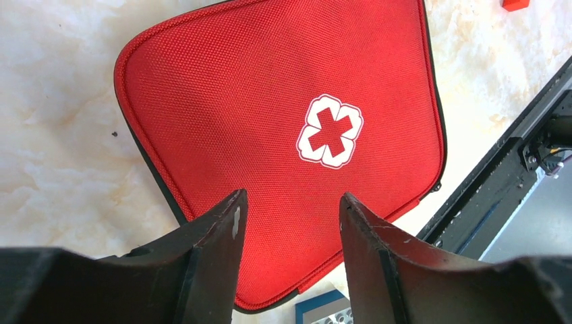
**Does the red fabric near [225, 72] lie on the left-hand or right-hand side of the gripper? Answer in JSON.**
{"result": "left"}

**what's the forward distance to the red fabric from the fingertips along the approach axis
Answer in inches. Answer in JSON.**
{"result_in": 3.3}

